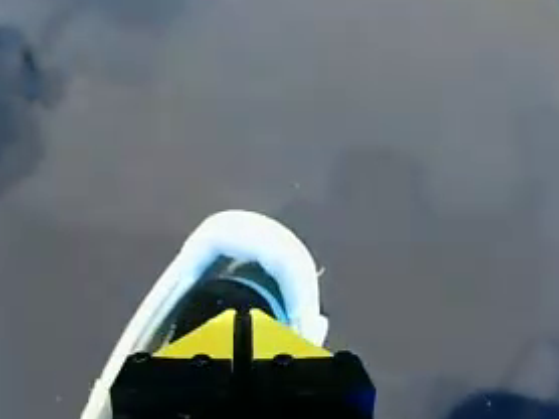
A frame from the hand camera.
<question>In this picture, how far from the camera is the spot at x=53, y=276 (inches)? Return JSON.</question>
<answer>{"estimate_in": 9.3}</answer>
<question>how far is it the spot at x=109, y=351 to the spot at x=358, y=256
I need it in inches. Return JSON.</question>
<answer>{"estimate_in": 6.4}</answer>
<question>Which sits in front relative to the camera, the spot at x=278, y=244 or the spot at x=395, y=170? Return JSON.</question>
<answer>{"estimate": "spot at x=278, y=244"}</answer>
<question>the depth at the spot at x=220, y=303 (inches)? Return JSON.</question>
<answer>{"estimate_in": 6.2}</answer>
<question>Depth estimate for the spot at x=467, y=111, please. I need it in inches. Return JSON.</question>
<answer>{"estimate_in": 12.7}</answer>
